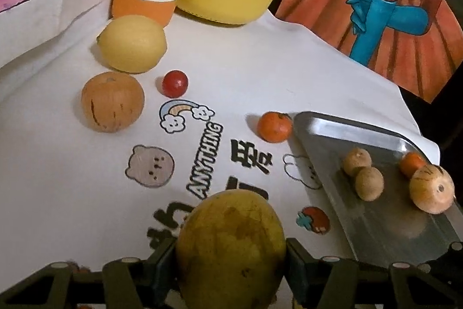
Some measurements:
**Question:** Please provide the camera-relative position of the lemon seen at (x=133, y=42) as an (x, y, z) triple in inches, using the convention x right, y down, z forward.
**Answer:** -3.3, -4.3, 10.2

